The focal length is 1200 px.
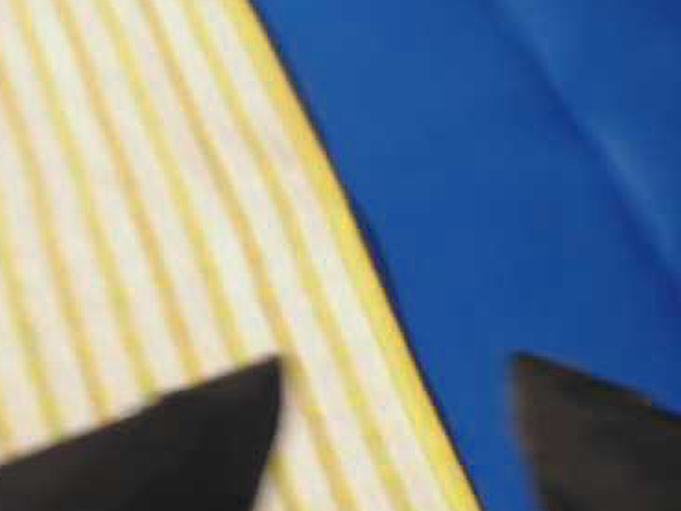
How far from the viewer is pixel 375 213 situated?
36.6 centimetres

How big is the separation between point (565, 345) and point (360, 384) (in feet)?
0.193

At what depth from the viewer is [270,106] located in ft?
1.288

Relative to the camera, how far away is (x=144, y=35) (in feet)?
1.364

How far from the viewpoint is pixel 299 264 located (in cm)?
35.8

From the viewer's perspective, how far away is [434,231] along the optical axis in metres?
0.361

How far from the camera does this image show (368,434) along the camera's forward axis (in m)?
0.327

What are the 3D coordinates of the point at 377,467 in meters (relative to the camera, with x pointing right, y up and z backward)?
(0.010, -0.057, -0.321)

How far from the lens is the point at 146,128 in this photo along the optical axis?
39.2 centimetres

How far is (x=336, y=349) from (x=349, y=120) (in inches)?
3.29

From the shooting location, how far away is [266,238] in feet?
1.194

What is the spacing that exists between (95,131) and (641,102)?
6.90 inches

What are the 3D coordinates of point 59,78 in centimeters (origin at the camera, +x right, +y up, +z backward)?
(-9.3, 5.8, -40.8)

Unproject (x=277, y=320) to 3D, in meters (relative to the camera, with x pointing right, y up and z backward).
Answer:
(-0.018, -0.019, -0.349)

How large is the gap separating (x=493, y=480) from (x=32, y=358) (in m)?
0.137

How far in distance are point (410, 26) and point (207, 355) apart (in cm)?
13.8

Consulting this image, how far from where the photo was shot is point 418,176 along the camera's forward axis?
1.223ft

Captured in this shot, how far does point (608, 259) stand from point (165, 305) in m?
0.131
